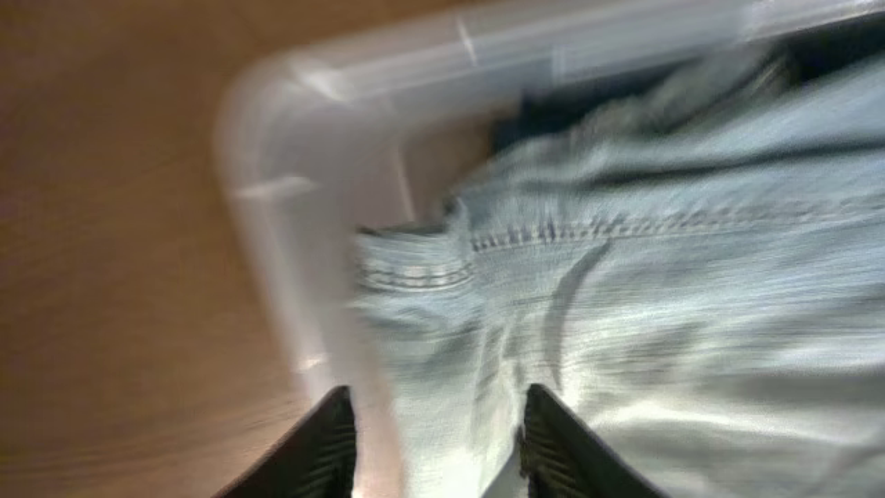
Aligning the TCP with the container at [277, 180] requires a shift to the left.
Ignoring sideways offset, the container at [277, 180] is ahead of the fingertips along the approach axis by 19.2 cm.
